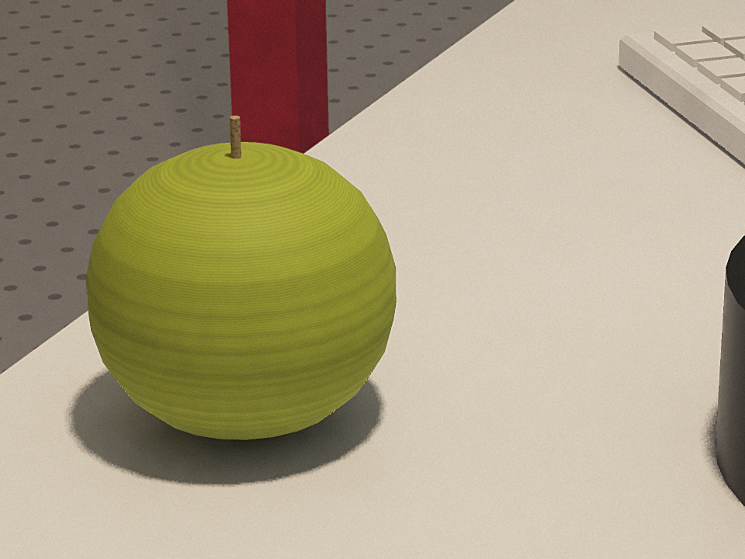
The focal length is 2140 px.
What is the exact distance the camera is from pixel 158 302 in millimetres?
499

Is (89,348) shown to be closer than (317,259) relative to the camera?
No

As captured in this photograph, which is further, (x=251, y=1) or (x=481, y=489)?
(x=251, y=1)

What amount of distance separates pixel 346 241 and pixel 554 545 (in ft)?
0.284

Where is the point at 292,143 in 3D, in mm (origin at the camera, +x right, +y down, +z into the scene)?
(-76, -128, 2012)

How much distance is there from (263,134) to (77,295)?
486 mm

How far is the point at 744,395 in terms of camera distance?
49.5 cm

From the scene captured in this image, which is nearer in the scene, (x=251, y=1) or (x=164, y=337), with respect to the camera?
(x=164, y=337)

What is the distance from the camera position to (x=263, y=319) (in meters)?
0.497

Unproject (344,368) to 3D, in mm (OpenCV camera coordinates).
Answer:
(-7, 21, 512)

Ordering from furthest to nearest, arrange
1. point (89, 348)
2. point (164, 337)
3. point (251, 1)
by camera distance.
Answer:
point (251, 1) → point (89, 348) → point (164, 337)

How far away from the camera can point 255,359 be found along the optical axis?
499 millimetres

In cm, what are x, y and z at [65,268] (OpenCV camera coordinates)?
(-35.7, -1.3, 249.0)

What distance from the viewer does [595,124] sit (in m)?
0.742

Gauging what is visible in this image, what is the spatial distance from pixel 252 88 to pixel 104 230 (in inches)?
58.97

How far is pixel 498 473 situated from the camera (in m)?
0.520

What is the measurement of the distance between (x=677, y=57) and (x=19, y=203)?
6.523 ft

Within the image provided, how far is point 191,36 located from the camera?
3.287 m

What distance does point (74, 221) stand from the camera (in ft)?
8.592

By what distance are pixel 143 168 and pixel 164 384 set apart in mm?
2294

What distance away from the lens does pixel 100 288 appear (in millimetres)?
514

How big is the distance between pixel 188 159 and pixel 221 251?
0.035 m

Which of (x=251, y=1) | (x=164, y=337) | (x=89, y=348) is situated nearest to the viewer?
(x=164, y=337)
